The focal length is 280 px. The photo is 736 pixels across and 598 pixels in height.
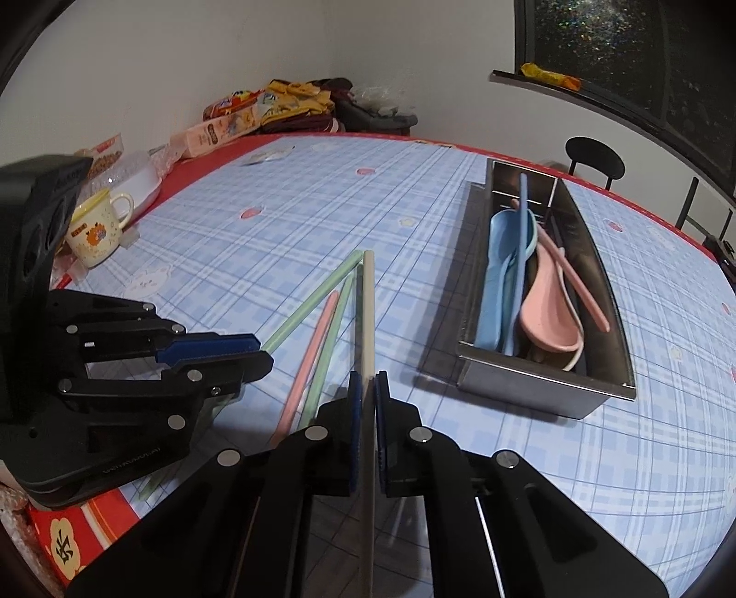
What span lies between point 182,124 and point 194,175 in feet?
1.180

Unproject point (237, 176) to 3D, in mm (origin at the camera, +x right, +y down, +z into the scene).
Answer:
(-212, -213, 396)

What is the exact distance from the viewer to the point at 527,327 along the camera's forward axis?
0.411 ft

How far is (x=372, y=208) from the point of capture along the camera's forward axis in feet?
0.910

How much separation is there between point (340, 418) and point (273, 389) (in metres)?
0.071

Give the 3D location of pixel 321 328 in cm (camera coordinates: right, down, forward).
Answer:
(-2.8, 1.4, 17.4)

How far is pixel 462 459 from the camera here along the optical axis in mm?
67

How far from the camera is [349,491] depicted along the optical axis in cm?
6.9

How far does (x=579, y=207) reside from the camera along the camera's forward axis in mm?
291

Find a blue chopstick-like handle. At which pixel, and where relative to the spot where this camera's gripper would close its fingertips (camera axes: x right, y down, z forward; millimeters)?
(522, 230), offset (116, -93, 54)

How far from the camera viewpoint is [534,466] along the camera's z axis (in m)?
0.105

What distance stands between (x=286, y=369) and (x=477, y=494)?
0.121m

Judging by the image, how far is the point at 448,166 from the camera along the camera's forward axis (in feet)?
1.199

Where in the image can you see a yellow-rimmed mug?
(99, 228)

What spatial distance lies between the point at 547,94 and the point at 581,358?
118.7 centimetres

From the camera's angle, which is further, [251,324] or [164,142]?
[164,142]

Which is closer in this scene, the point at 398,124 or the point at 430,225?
the point at 430,225

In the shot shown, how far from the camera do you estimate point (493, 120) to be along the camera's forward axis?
0.901 m

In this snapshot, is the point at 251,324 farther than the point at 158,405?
Yes

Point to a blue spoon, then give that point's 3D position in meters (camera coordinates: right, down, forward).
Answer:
(499, 276), at (0.087, -0.019, 0.170)

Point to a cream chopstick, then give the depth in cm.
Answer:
[368,313], 16.9 cm
